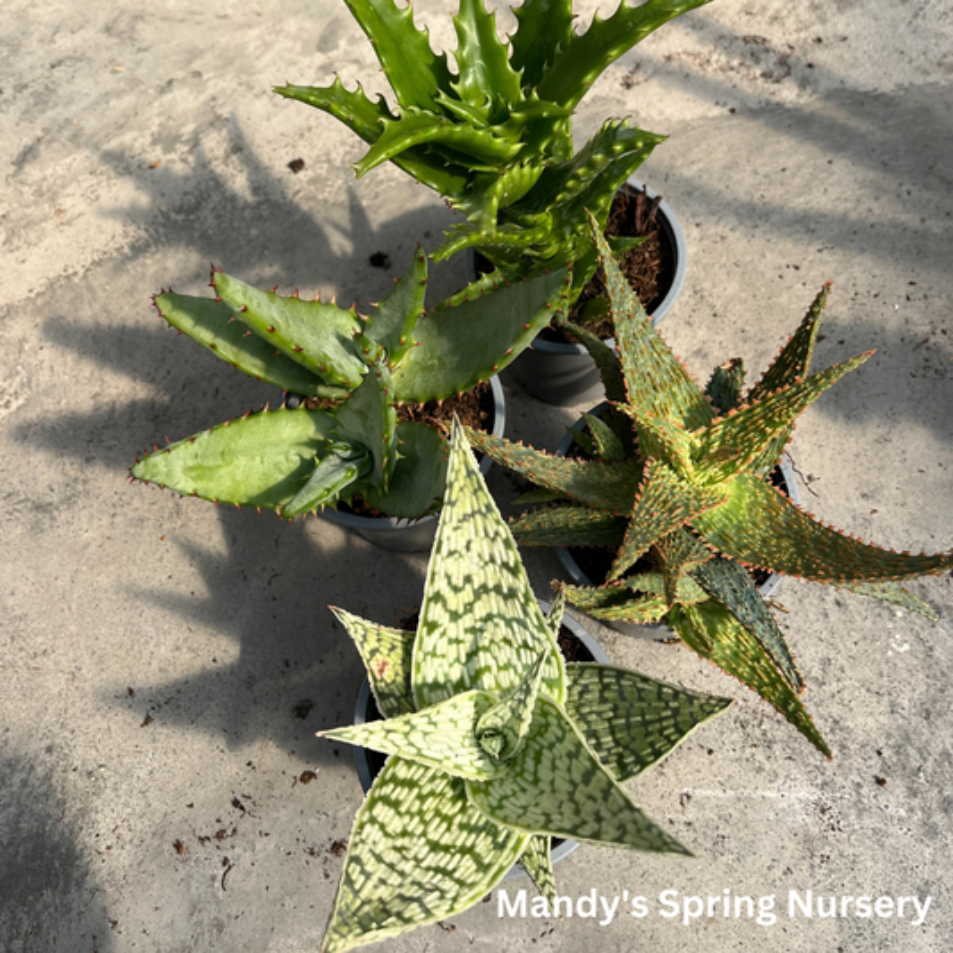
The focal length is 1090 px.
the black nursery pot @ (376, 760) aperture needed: 11.2 cm
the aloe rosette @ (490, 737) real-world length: 16.1 cm
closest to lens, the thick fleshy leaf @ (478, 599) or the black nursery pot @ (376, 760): The thick fleshy leaf
